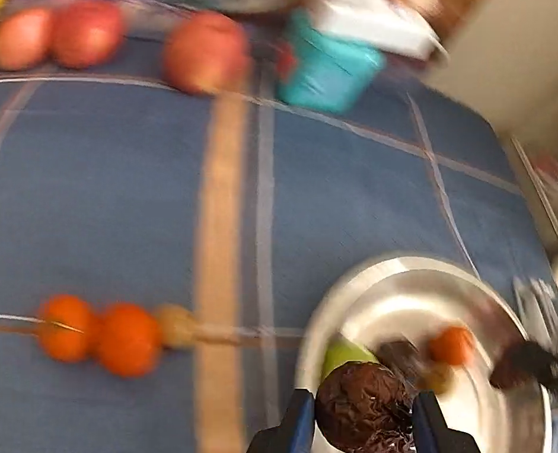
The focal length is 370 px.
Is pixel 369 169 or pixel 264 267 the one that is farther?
pixel 369 169

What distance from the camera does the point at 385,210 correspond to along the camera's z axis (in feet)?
1.001

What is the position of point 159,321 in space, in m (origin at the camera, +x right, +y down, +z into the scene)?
(-0.067, 0.048, 0.189)

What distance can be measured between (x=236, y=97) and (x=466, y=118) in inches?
14.06

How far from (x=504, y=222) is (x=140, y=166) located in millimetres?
393

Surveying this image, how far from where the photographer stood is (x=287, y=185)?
28.3 centimetres

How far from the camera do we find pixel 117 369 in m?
0.165

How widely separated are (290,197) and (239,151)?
0.056 metres

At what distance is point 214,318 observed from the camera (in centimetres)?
21.6

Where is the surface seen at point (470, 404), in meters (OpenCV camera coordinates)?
(0.150, 0.139, 0.235)

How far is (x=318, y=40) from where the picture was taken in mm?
291

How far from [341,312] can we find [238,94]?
0.226 metres

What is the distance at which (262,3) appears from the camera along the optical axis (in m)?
0.334

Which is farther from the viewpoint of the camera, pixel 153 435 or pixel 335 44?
pixel 335 44

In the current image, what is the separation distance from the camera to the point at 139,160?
0.837ft

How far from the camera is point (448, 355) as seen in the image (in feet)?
0.759
